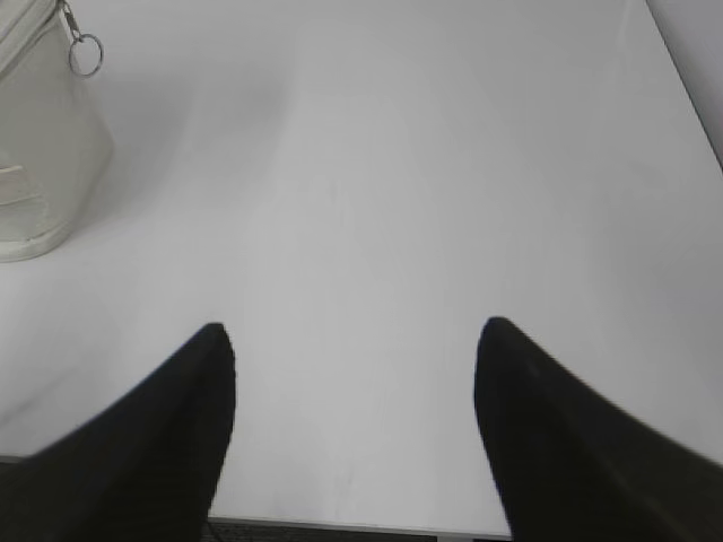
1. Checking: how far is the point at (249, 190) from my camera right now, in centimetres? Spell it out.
forty-four centimetres
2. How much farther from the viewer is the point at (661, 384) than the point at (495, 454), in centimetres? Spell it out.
twenty-four centimetres
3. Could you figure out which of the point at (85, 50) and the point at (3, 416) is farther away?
the point at (85, 50)
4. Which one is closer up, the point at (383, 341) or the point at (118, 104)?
the point at (383, 341)
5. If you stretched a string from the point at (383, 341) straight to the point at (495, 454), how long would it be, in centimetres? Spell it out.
twenty-six centimetres
